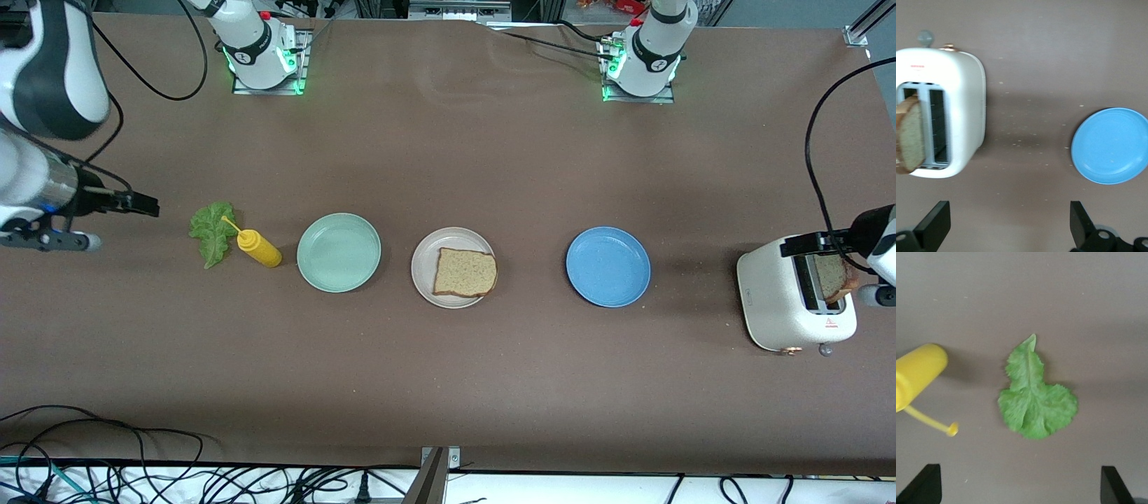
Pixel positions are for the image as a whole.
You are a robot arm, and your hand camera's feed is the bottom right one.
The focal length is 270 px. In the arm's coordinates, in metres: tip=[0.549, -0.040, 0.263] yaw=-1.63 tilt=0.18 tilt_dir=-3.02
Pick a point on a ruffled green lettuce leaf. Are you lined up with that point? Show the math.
Ruffled green lettuce leaf: at (1033, 396)
Spot straight below the gripper: (1026, 363)
Offset right in the image ~ 0.010 m
Offset up in the image ~ -0.052 m
Image right, in the arm's axes = (cos(yaw), sin(yaw)) = (cos(-1.63), sin(-1.63)) = (-0.059, -0.998)
Image up, in the arm's axes = (-sin(yaw), cos(yaw)) = (0.998, -0.059)
Move = offset right * image right + offset up * image up = 0.010 * (-0.059, -0.998) + (-0.052) * (0.998, -0.059) = (-0.052, -0.007) m
Target = tip + move = (0.549, -0.040) + (-0.052, -0.007) = (0.497, -0.047) m
Length of the move = sqrt((-0.052)**2 + (-0.007)**2) = 0.052 m
Lined up (within 0.02 m)? 0.052 >= 0.02, so no
